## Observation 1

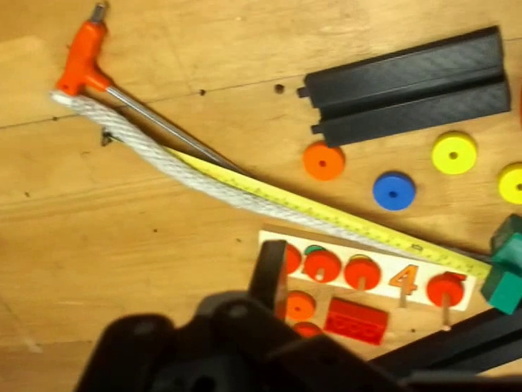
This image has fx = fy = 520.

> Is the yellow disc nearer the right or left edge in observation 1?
Right.
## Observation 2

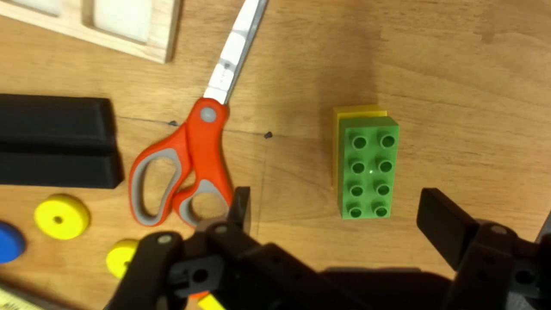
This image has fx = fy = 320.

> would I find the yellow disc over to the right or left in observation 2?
Left.
